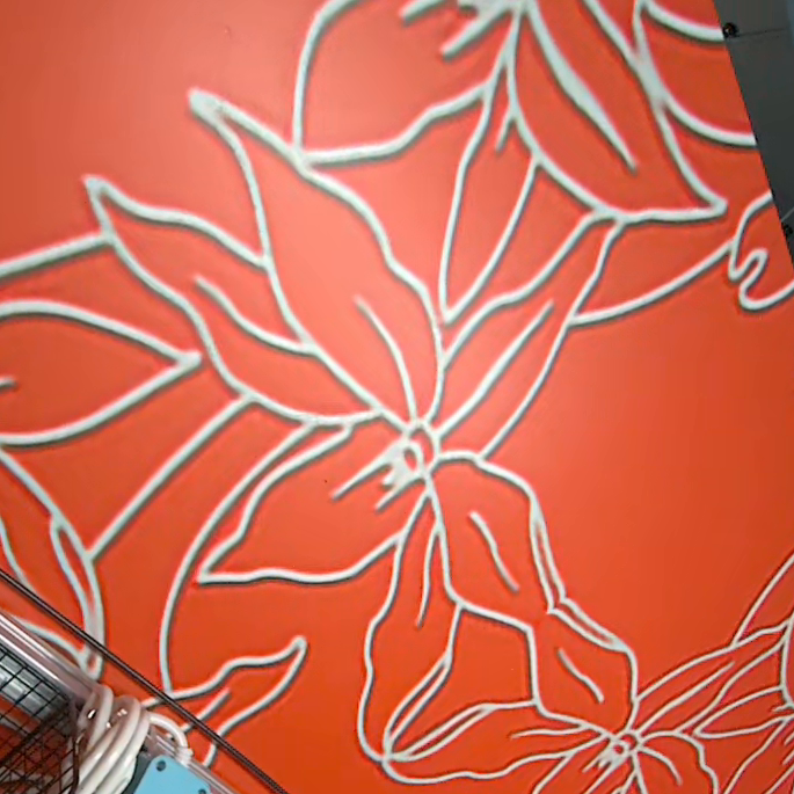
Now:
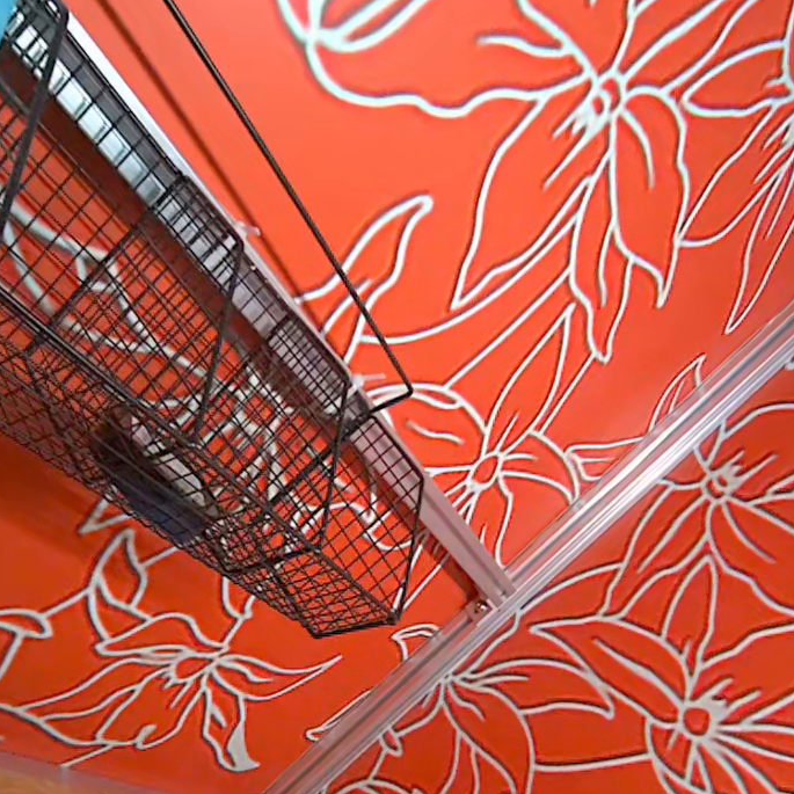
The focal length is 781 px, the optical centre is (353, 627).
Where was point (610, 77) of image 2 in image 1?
[625, 733]
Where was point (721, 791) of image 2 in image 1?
out of view
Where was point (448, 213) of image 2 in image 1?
out of view
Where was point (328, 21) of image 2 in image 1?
[397, 749]
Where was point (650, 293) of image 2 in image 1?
out of view
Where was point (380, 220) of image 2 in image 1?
out of view
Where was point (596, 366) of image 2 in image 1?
out of view
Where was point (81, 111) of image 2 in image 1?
out of view
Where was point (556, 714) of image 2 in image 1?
out of view
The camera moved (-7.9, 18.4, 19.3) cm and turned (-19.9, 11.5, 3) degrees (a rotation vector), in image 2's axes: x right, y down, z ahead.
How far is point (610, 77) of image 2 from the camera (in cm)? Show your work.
Same point in image 1: (625, 733)
Lens distortion: small, but non-square pixels can throw off triangulation
Estimated depth ≈ 53.9 cm
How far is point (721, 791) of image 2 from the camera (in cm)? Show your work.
Same point in image 1: out of view, so can't triangulate
Estimated depth ≈ 76.1 cm
